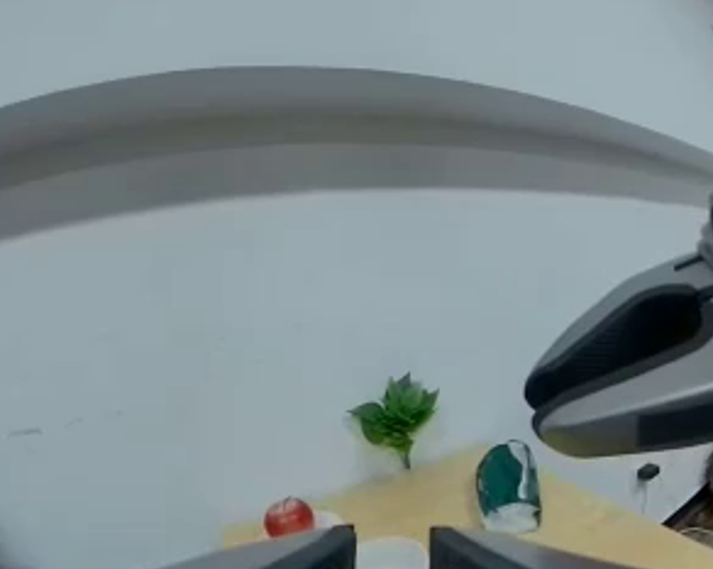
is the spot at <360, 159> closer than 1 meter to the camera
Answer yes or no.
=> Yes.
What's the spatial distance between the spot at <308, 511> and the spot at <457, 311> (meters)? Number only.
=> 0.502
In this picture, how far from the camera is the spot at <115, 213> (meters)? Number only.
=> 0.616
